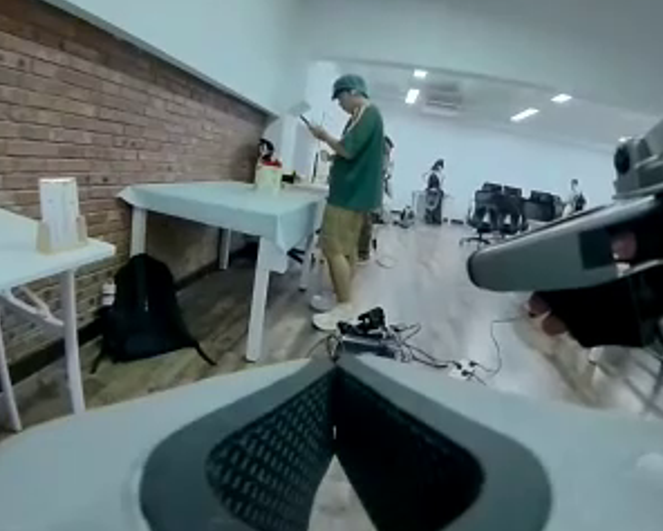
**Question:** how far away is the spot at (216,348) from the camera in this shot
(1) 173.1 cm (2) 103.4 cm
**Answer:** 1

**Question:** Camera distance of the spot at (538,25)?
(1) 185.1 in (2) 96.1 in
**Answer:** 2

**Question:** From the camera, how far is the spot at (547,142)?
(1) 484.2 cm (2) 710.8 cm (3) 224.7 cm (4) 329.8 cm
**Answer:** 1

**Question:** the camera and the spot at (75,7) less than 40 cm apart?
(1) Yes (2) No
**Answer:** 2

